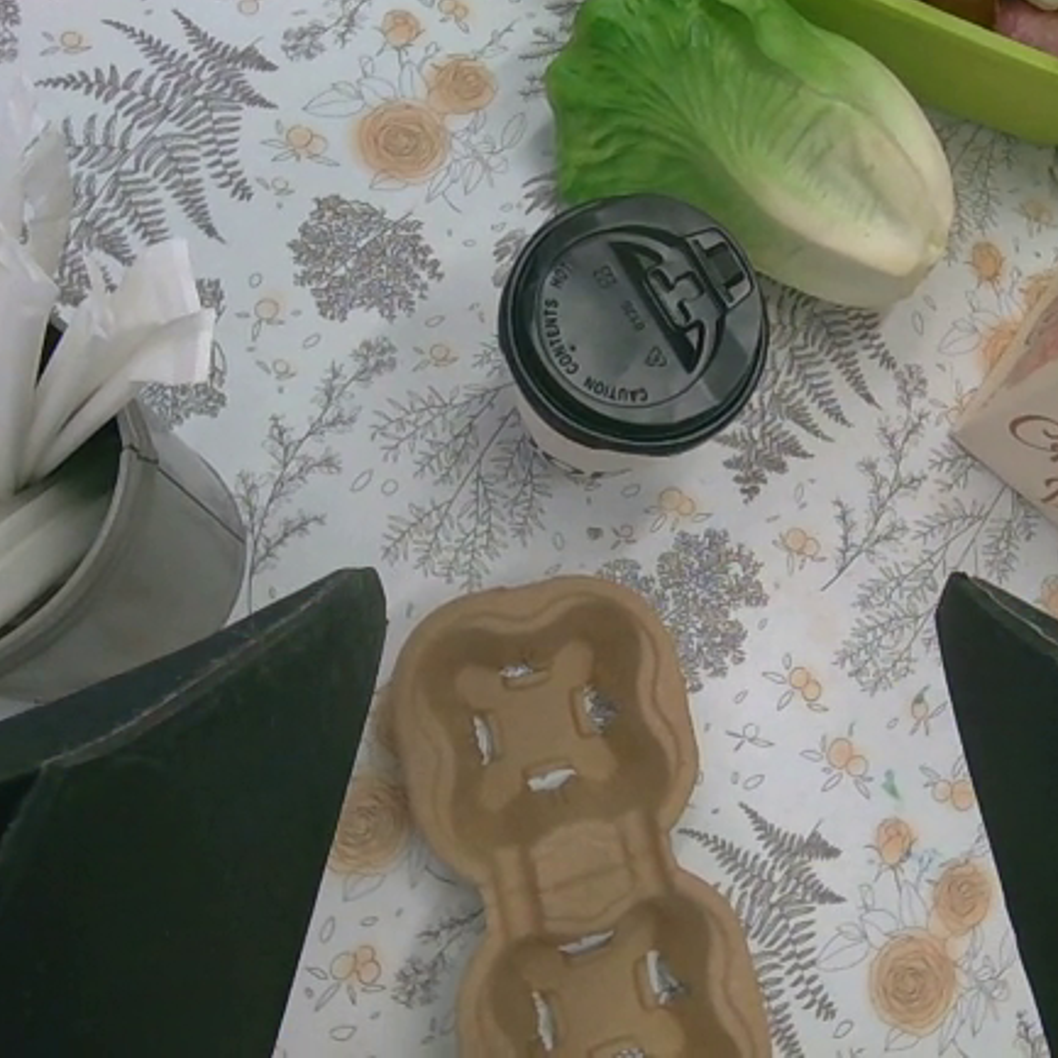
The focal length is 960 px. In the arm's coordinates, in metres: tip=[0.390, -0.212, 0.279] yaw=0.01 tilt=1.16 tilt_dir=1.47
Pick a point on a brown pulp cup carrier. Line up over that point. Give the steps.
Brown pulp cup carrier: pixel (538, 702)
Going straight down, the gripper lands at: (516, 683)
Error right in the image: about 0.009 m
Error up in the image: about -0.007 m
Image right, in the arm's axes = (cos(yaw), sin(yaw)) = (cos(0.01), sin(0.01)) = (1.000, 0.010)
Image up, in the arm's axes = (-sin(yaw), cos(yaw)) = (-0.010, 1.000)
Move = error right * image right + error up * image up = 0.009 * (1.000, 0.010) + (-0.007) * (-0.010, 1.000) = (0.009, -0.007) m
New position = tip + move = (0.390, -0.212) + (0.009, -0.007) = (0.399, -0.219) m
Distance to move = sqrt(0.009^2 + (-0.007)^2) = 0.011 m
Lined up to begin with (within 0.02 m)? 0.011 < 0.02, so yes
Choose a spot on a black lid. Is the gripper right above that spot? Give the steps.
Black lid: pixel (631, 311)
Going straight down, the gripper lands at: (516, 683)
Error right in the image: about 0.020 m
Error up in the image: about 0.112 m
Image right, in the arm's axes = (cos(yaw), sin(yaw)) = (cos(0.01), sin(0.01)) = (1.000, 0.010)
Image up, in the arm's axes = (-sin(yaw), cos(yaw)) = (-0.010, 1.000)
Move = error right * image right + error up * image up = 0.020 * (1.000, 0.010) + 0.112 * (-0.010, 1.000) = (0.019, 0.112) m
New position = tip + move = (0.390, -0.212) + (0.019, 0.112) = (0.409, -0.100) m
Distance to move = sqrt(0.019^2 + 0.112^2) = 0.114 m
Lined up (within 0.02 m)? 0.114 >= 0.02, so no
